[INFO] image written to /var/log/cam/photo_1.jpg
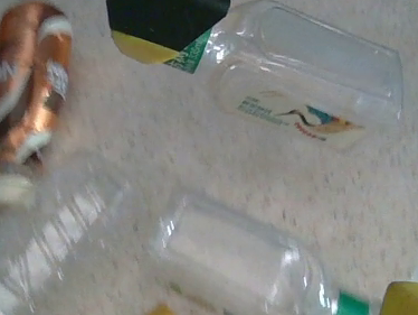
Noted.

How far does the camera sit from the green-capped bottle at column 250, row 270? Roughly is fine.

0.26 m

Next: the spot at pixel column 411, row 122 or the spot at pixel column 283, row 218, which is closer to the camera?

the spot at pixel column 283, row 218

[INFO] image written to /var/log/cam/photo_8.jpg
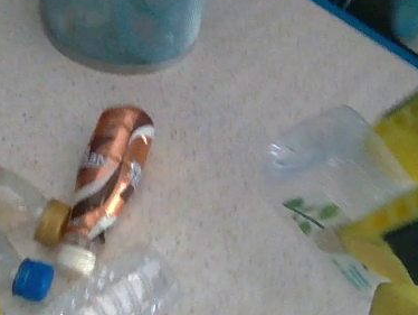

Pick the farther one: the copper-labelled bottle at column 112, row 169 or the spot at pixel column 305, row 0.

the spot at pixel column 305, row 0

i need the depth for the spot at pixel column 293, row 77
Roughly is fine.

0.60 m

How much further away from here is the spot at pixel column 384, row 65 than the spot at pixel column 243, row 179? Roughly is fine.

0.18 m

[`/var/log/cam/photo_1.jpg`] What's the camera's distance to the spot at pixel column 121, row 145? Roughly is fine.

0.35 m

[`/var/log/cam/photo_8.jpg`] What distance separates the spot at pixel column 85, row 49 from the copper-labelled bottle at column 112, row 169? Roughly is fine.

0.19 m

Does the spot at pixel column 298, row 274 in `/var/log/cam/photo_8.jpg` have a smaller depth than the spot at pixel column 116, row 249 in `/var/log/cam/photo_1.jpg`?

no

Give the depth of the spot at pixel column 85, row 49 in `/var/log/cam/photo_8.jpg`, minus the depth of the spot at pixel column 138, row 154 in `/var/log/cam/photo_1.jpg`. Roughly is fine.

0.16 m

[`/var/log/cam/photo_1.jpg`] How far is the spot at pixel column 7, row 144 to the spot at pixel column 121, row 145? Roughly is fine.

0.09 m

